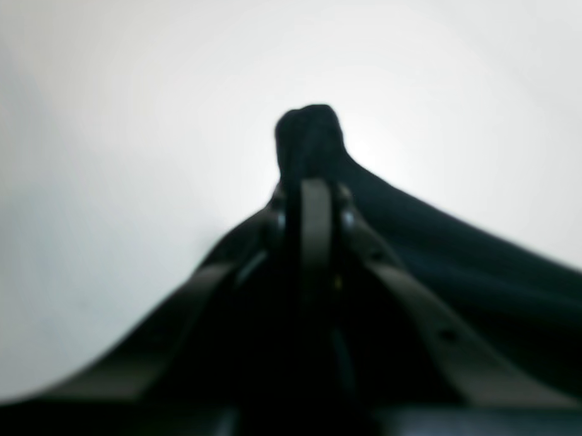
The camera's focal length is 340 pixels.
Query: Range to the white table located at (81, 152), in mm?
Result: 201 millimetres
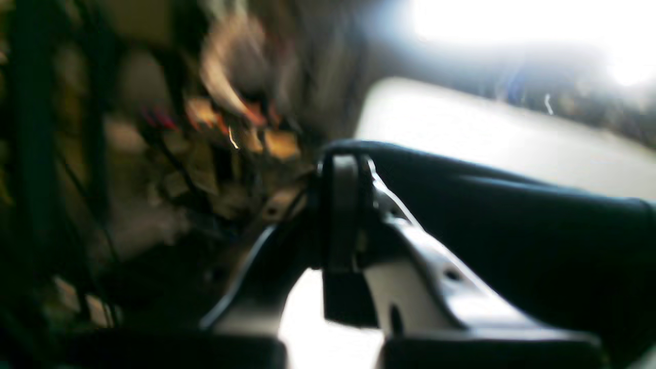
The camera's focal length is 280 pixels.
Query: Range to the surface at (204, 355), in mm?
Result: 38 millimetres
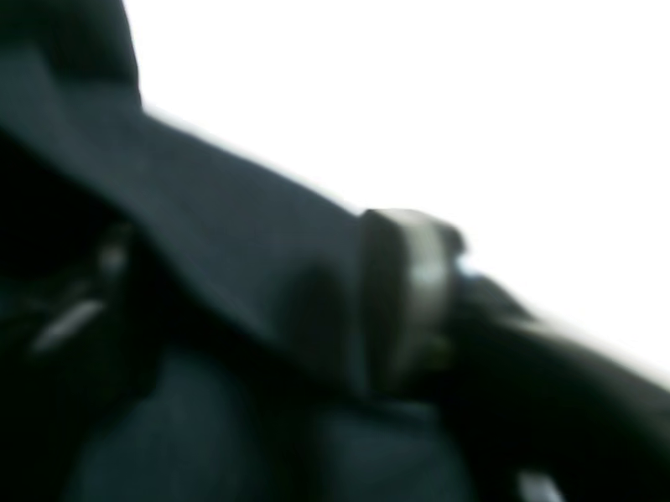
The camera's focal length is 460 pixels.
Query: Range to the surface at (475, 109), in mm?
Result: 211 millimetres
